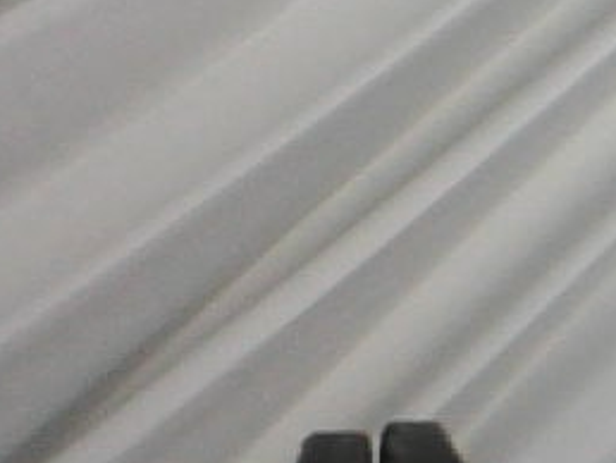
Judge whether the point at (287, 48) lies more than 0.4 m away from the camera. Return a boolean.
true
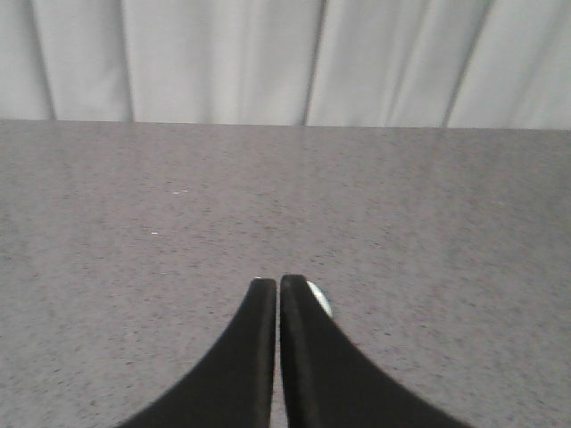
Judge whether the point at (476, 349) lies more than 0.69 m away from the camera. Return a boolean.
false
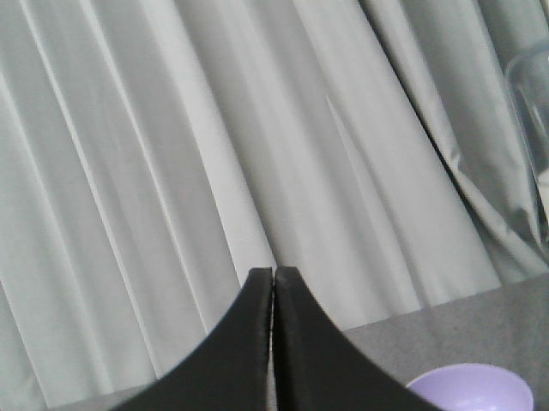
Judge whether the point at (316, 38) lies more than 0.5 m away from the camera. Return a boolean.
true
